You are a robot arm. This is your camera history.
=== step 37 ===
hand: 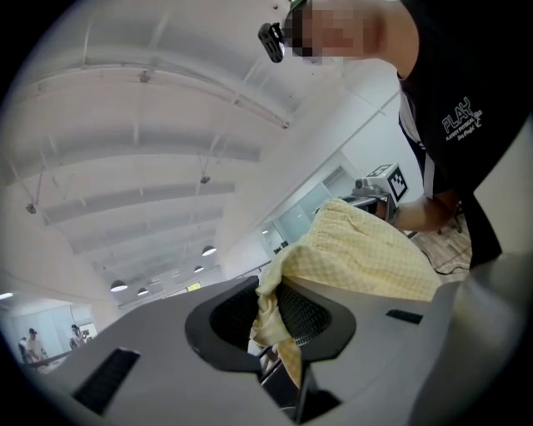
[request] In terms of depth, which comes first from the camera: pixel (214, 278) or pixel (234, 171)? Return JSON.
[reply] {"value": "pixel (234, 171)"}
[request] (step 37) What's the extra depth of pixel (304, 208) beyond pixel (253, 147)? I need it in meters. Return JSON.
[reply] {"value_m": 2.02}
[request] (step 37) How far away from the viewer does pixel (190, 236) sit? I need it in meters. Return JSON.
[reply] {"value_m": 5.04}
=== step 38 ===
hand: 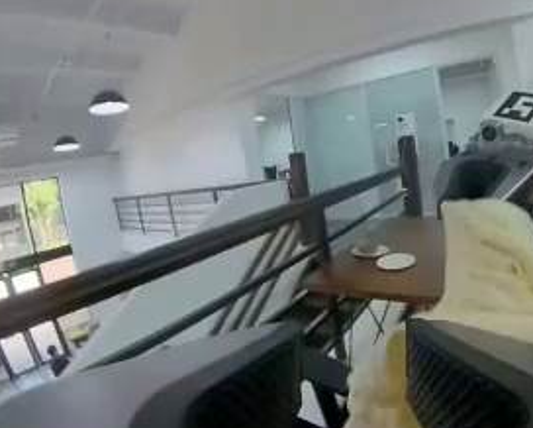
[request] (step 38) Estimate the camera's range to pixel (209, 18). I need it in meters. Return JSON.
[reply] {"value_m": 4.24}
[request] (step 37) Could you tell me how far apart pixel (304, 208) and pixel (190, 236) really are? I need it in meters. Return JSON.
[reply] {"value_m": 5.18}
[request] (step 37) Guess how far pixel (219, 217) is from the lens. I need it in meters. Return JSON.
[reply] {"value_m": 5.48}
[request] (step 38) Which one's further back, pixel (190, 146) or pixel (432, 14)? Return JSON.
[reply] {"value": "pixel (190, 146)"}
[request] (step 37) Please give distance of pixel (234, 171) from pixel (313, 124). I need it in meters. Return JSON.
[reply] {"value_m": 2.55}
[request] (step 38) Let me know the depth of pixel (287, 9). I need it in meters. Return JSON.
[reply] {"value_m": 3.24}
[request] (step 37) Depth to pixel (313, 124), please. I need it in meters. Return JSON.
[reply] {"value_m": 2.44}
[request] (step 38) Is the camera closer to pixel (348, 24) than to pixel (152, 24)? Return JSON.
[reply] {"value": true}
